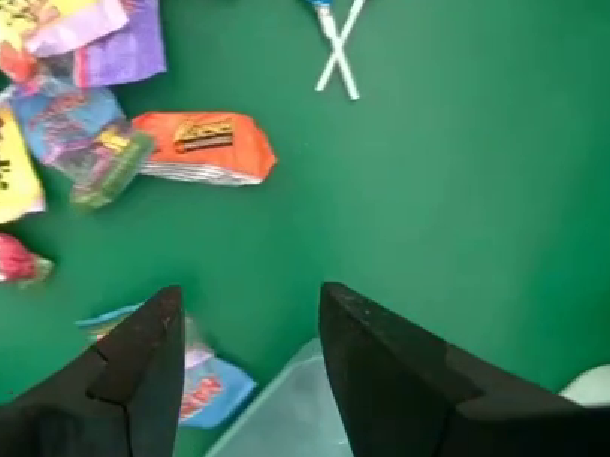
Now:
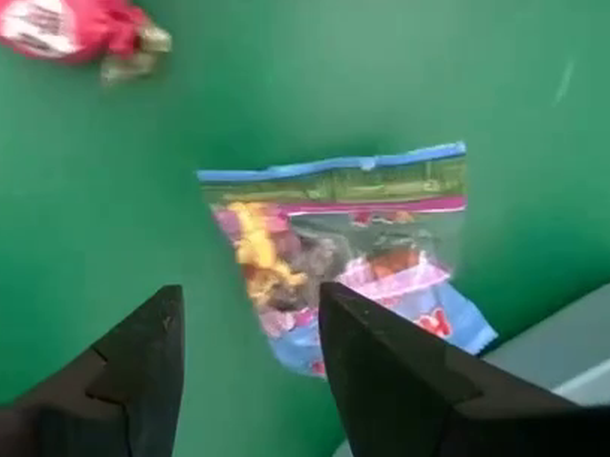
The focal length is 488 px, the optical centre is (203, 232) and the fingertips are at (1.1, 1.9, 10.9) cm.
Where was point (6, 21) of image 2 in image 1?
out of view
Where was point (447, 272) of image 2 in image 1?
[212, 350]
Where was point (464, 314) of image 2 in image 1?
[229, 376]
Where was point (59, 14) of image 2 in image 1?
out of view
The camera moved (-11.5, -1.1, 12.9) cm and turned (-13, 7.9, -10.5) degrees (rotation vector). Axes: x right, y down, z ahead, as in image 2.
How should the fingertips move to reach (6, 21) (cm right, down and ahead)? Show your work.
Match in image 1: out of view, so can't triangulate
Estimated depth ≈ 12.7 cm
Right of the camera = (x − centre x) × depth / focal length = (6 − 203) × 12.7 / 488 = -5.1 cm
Down from the camera = (y − centre y) × depth / focal length = (21 − 232) × 12.7 / 488 = -5.5 cm
From the fingertips = (right, down, depth) − fingertips = (-5.1, -5.5, 12.7) − (1.1, 1.9, 10.9) = (-6.2, -7.4, 1.8) cm
Between the fingers? no
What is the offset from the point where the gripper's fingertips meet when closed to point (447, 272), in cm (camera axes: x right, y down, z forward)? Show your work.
Match in image 1: (212, 350)
Lens distortion: small
Without the rotation = (212, 350) rotated by (13, -7.9, 10.5) degrees = (134, 232)
Disparity in x = 134 − 447 = -313 px
Pixels from centre = 134 − 203 = -69 px
Depth = (focal length × move right − pixels from centre × move ahead) / disparity = (488 × (-11.5) − (-69) × 12.9) / (-313) = (-5612 − (-890.1)) / (-313) = -4721.9 / (-313) = 15.1 cm
Right of the camera = (x − centre x) × depth / focal length = (447 − 203) × 15.1 / 488 = 7.5 cm
Down from the camera = (y − centre y) × depth / focal length = (272 − 232) × 15.1 / 488 = 1.2 cm
From the fingertips = (right, down, depth) − fingertips = (7.5, 1.2, 15.1) − (1.1, 1.9, 10.9) = (6.4, -0.7, 4.2) cm
Between the fingers? no
